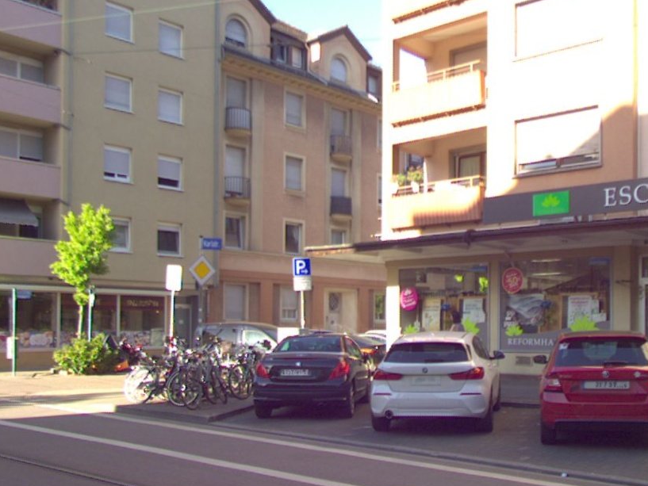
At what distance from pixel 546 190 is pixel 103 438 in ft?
38.2

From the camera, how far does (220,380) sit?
51.6ft

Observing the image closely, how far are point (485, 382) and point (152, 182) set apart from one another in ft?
81.1

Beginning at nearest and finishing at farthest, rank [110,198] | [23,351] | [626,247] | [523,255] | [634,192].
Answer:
1. [634,192]
2. [626,247]
3. [523,255]
4. [23,351]
5. [110,198]

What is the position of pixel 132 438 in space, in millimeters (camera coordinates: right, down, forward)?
(-2702, 2721, 11300)

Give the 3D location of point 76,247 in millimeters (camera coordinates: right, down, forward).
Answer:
(-8615, 214, 28513)

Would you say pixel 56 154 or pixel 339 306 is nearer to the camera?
pixel 56 154

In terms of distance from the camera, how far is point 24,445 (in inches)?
415

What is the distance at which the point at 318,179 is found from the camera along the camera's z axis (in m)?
41.4

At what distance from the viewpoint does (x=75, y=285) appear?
1093 inches

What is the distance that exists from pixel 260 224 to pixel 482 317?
66.3 feet

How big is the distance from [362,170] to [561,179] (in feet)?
85.3

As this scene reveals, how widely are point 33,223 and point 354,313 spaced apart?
1842 centimetres

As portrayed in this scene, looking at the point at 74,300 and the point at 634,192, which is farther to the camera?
the point at 74,300

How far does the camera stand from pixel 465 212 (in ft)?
64.6

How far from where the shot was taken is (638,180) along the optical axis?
1719 cm

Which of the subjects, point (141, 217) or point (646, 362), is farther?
point (141, 217)

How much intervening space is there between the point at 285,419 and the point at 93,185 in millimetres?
20548

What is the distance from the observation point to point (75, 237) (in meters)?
27.6

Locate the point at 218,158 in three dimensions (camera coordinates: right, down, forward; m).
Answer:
(-4.61, -3.62, 35.88)

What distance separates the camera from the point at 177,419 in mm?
13498

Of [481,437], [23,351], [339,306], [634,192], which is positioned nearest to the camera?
[481,437]

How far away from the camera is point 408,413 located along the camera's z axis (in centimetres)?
1088
